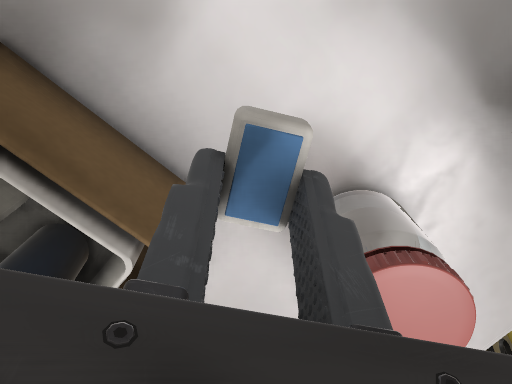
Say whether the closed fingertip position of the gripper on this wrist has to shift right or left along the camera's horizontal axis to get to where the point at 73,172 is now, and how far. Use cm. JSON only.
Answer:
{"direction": "left", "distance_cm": 8.9}

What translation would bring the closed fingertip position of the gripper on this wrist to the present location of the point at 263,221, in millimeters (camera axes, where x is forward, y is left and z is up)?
(-7, -2, -14)

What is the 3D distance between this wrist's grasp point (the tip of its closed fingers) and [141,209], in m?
0.087

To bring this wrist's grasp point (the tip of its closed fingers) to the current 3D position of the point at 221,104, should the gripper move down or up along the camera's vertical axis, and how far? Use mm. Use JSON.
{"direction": "up", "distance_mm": 54}

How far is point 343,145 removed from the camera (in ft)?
0.911

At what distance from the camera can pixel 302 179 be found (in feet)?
0.469

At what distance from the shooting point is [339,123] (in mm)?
272

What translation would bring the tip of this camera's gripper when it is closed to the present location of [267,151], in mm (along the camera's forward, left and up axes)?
(-16, -3, 10)

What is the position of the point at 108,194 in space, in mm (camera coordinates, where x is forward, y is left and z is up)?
(203, 74, -1)

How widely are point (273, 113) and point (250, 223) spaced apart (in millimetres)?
40

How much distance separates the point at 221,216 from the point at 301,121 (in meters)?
0.044

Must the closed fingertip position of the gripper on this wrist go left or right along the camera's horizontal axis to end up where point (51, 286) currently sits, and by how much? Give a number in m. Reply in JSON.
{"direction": "left", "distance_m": 0.032}

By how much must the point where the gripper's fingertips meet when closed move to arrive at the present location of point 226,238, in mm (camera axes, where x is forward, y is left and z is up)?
(151, 23, -38)

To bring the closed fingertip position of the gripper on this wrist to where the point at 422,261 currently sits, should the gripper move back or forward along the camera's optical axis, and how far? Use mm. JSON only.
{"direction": "forward", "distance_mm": 47}

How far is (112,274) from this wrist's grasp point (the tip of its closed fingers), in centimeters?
11.6

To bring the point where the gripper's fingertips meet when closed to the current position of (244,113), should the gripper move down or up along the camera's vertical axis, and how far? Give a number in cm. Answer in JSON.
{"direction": "up", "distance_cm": 2.3}

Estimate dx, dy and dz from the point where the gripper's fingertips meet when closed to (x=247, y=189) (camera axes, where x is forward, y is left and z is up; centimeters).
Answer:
(-1.1, 0.4, -0.3)

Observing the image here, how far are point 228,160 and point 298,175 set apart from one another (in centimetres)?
2.5

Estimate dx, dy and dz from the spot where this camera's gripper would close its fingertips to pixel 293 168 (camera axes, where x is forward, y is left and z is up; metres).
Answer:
(-0.013, -0.012, 0.005)

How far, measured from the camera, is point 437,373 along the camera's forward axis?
6.4 cm
